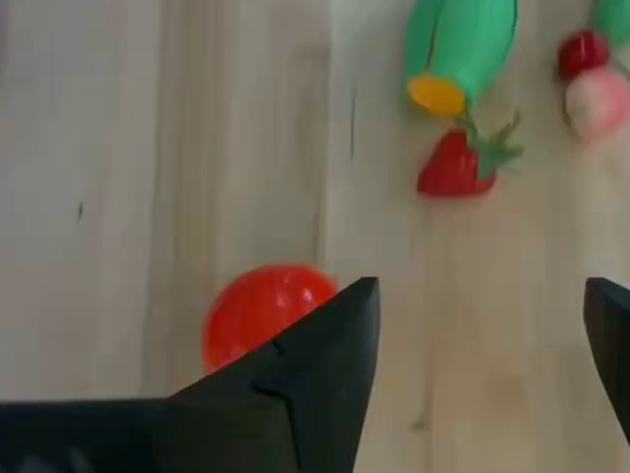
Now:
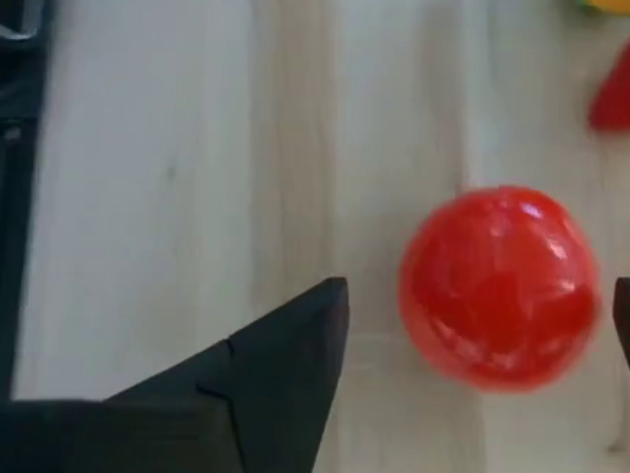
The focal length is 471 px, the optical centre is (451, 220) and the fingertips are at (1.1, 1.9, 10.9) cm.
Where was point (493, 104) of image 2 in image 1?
[347, 172]
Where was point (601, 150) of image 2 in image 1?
[425, 209]
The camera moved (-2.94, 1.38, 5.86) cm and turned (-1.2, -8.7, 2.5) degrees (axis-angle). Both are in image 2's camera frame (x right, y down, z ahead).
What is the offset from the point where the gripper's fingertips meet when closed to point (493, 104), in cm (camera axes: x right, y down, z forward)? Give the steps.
Same point in image 1: (347, 172)
Lens distortion: small
Without the rotation = (347, 172) rotated by (1.2, 8.7, -2.5) degrees = (418, 166)
Disparity in x = 418 - 493 = -75 px
Pixels from centre = 418 - 451 = -33 px
Depth = (focal length * move right - pixels from centre * move ahead) / disparity = (471 * (-2.94) - (-33) * 5.86) / (-75) = (-1384.74 - (-193.38)) / (-75) = -1191.36 / (-75) = 15.9 cm
Right of the camera = (x - centre x) * depth / focal length = (493 - 451) * 15.9 / 471 = 1.4 cm
Down from the camera = (y - centre y) * depth / focal length = (104 - 220) * 15.9 / 471 = -3.9 cm
From the fingertips = (right, down, depth) - fingertips = (1.4, -3.9, 15.9) - (1.1, 1.9, 10.9) = (0.3, -5.8, 5.0) cm
Between the fingers? no
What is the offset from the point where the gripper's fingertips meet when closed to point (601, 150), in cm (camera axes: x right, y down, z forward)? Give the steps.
Same point in image 1: (425, 209)
Lens distortion: small
Without the rotation = (425, 209) rotated by (1.2, 8.7, -2.5) degrees = (496, 199)
Disparity in x = 496 - 601 = -105 px
Pixels from centre = 496 - 451 = 45 px
Depth = (focal length * move right - pixels from centre * move ahead) / disparity = (471 * (-2.94) - 45 * 5.86) / (-105) = (-1384.74 - 263.7) / (-105) = -1648.44 / (-105) = 15.7 cm
Right of the camera = (x - centre x) * depth / focal length = (601 - 451) * 15.7 / 471 = 5.0 cm
Down from the camera = (y - centre y) * depth / focal length = (150 - 220) * 15.7 / 471 = -2.3 cm
From the fingertips = (right, down, depth) - fingertips = (5.0, -2.3, 15.7) - (1.1, 1.9, 10.9) = (3.9, -4.2, 4.8) cm
Between the fingers? no
